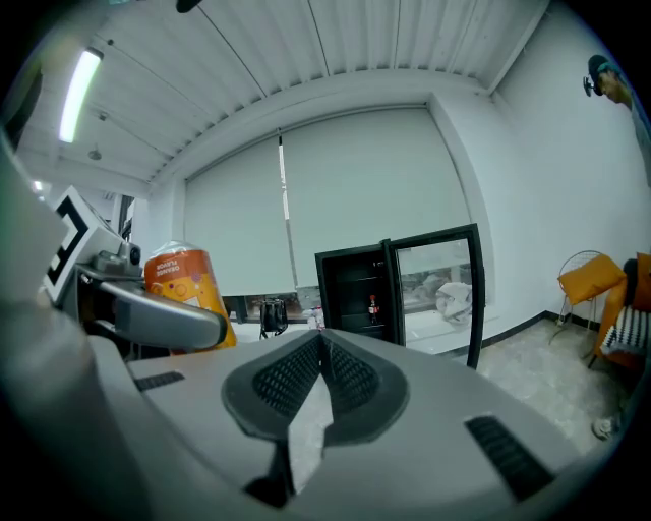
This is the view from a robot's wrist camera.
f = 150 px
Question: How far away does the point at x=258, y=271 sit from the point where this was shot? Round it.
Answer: 153 cm.

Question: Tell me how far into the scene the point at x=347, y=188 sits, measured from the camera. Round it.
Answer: 133 cm.

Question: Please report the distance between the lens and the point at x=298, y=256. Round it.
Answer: 144 cm.

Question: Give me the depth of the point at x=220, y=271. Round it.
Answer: 164 cm.

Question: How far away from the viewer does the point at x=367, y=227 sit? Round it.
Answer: 130 cm.

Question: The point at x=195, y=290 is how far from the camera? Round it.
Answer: 9 cm.

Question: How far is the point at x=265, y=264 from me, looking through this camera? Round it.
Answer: 151 cm.

